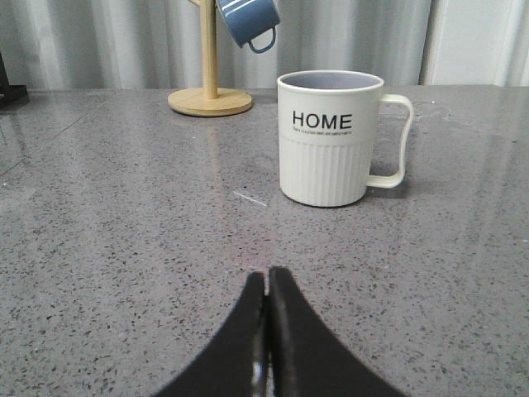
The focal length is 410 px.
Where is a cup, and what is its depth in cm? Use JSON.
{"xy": [331, 136], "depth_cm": 30.3}
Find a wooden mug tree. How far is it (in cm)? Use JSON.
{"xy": [209, 91], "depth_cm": 60.7}
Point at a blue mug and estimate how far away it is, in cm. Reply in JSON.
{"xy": [248, 21], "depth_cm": 53.8}
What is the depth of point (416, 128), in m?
0.52
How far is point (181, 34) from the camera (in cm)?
71.9
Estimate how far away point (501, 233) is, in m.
0.30
